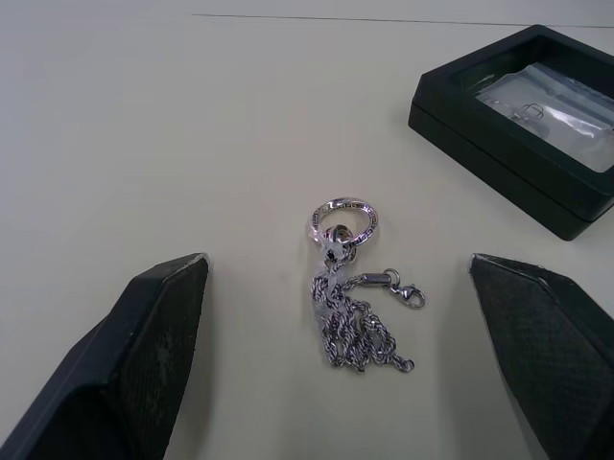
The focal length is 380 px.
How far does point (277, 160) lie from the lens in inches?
5.11

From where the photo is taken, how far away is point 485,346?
92 mm

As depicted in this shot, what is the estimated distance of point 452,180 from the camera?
125mm

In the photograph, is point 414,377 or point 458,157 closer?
point 414,377

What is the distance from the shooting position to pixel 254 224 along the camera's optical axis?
0.11 meters

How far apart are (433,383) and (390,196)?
0.187 ft

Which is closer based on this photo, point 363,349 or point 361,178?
point 363,349

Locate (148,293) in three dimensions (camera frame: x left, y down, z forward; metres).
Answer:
(0.029, 0.012, 0.069)

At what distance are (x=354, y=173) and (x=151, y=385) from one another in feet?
0.29

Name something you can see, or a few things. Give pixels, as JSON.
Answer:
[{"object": "ring", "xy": [372, 226]}]

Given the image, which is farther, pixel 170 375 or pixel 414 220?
pixel 414 220

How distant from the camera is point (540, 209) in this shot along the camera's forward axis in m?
0.11

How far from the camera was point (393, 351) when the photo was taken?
9.0 centimetres

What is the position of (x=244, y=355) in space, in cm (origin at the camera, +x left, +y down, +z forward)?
(1.5, 3.0, 9.0)

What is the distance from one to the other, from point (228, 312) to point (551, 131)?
12.5 centimetres

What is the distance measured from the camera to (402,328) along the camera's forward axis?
9.5 cm

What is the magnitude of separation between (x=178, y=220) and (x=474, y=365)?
3.52 inches

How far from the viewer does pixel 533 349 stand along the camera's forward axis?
71 millimetres
